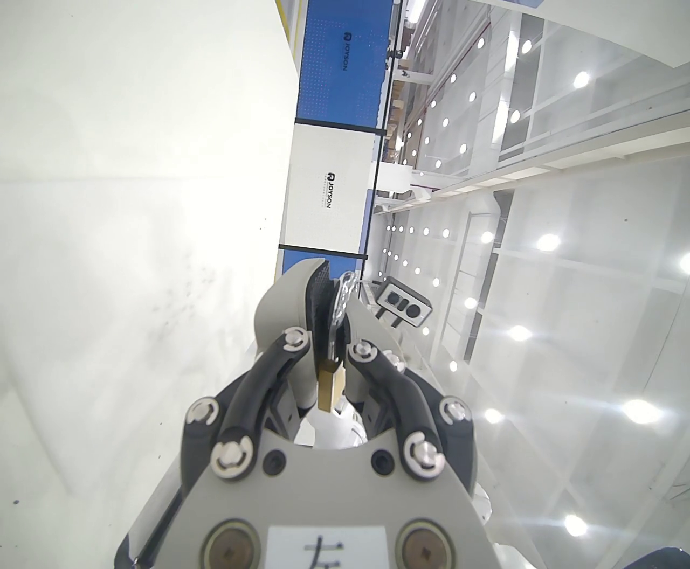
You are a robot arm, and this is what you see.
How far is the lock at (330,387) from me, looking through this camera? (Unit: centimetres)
11.8 cm.
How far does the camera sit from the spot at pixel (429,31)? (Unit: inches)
235.2 in.
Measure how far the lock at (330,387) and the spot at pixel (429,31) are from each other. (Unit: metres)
8.967 m.
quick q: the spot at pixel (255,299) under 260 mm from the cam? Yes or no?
No.
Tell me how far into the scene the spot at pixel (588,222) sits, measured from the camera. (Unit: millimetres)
3513 mm.
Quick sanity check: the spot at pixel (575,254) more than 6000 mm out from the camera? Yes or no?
No.
